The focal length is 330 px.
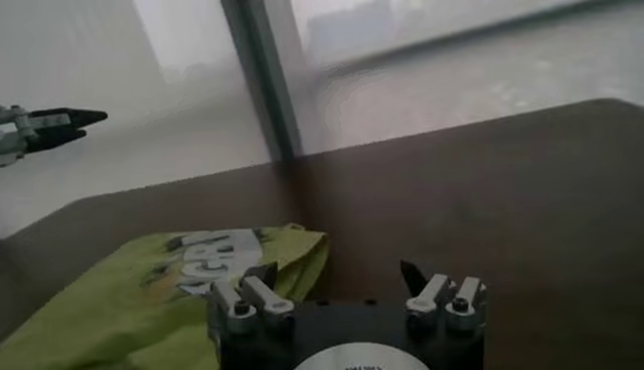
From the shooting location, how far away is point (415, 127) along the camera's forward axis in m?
0.787

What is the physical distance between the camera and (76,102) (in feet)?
2.769

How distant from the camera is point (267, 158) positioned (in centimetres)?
84.9
